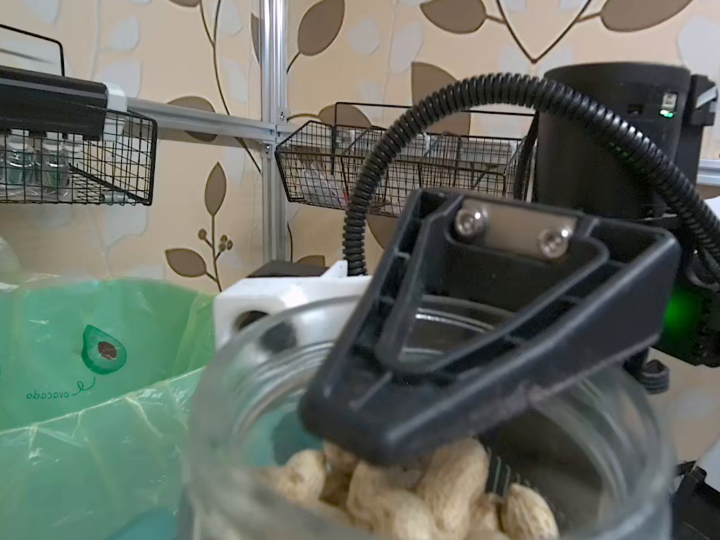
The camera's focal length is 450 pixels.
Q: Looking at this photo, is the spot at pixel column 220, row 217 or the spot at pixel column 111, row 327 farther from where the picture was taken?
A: the spot at pixel column 220, row 217
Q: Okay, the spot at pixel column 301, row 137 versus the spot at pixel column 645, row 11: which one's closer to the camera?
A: the spot at pixel column 645, row 11
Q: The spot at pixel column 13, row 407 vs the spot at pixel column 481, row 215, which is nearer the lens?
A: the spot at pixel column 481, row 215
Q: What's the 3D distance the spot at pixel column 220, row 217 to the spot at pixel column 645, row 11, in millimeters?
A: approx. 728 millimetres
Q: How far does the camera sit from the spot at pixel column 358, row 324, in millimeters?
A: approx. 88 millimetres
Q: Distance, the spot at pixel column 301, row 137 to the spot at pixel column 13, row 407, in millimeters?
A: approx. 621 millimetres
